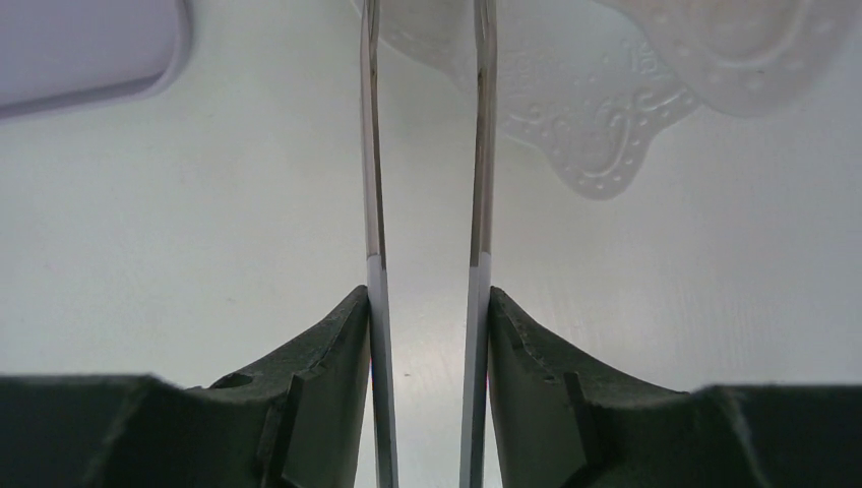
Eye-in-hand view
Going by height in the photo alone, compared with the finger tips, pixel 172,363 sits lower.
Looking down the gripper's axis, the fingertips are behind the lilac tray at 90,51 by 14.3 cm.
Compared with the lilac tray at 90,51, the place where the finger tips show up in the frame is lower.
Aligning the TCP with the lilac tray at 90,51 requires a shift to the left.
